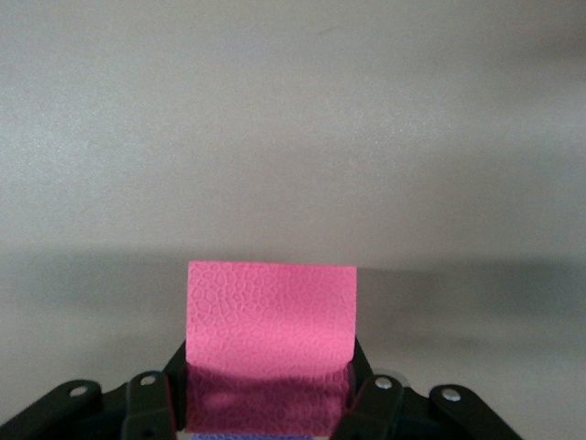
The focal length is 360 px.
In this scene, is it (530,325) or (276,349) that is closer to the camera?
(276,349)

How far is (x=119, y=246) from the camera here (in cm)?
19.5

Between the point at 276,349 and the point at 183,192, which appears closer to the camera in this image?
the point at 276,349

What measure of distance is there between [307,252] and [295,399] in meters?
0.085

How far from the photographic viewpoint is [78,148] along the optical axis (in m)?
0.193

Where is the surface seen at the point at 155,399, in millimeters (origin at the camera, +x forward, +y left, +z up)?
(104, 42, -52)

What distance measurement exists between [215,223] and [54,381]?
12.9cm

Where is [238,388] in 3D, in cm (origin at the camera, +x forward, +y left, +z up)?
(12.3, 2.0, -5.7)

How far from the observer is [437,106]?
19.3 centimetres

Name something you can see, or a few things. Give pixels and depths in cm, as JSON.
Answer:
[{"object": "red block", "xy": [272, 306], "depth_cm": 12.7}]

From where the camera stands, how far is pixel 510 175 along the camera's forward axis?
19.4 centimetres

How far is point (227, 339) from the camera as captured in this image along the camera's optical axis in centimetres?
12.5

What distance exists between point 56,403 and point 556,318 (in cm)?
23.6

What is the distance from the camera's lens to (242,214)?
195 mm

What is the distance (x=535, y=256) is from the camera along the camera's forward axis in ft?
0.644

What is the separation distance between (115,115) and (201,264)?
0.385ft

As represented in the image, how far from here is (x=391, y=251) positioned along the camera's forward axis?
7.70 inches
